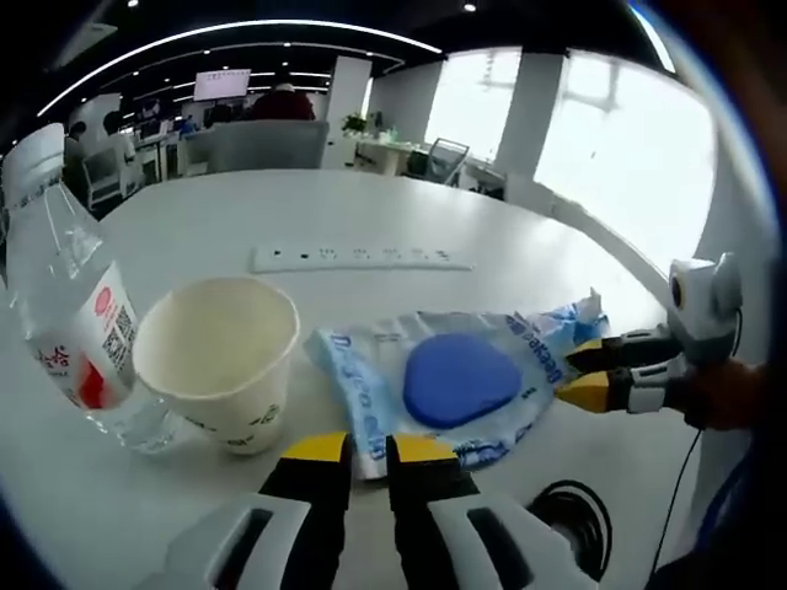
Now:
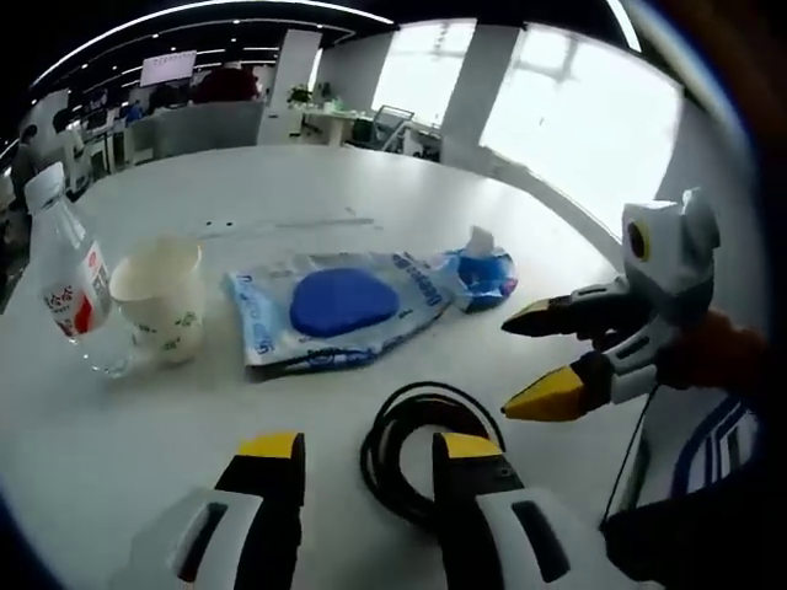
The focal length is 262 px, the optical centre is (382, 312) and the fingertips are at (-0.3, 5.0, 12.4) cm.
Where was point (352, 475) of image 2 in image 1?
out of view
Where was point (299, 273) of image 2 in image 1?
[409, 338]
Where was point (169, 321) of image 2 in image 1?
[240, 421]
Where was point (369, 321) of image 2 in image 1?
[494, 405]
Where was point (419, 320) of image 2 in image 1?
[543, 401]
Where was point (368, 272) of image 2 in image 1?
[484, 339]
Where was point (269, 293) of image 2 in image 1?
[376, 364]
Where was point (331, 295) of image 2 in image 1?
[452, 372]
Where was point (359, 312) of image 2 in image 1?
[484, 395]
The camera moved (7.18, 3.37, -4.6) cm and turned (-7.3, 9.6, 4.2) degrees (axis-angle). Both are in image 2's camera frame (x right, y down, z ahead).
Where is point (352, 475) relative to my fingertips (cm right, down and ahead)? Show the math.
Match in image 1: out of view, so can't triangulate
Depth by eye ≈ 15.5 cm
Right of the camera ≈ -2.1 cm
Down from the camera ≈ 11.2 cm
Offset = (right, down, depth) − fingertips = (-2.1, 11.2, 15.5) − (-0.3, 5.0, 12.4) = (-1.8, 6.2, 3.1) cm
Between the fingers? no
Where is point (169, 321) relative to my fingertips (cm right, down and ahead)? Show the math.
Match in image 1: (240, 421)
Lens distortion: too large to triangulate
Depth by eye ≈ 13.4 cm
Right of the camera ≈ -14.5 cm
Down from the camera ≈ 0.6 cm
Offset = (right, down, depth) − fingertips = (-14.5, 0.6, 13.4) − (-0.3, 5.0, 12.4) = (-14.2, -4.4, 1.0) cm
Between the fingers? no
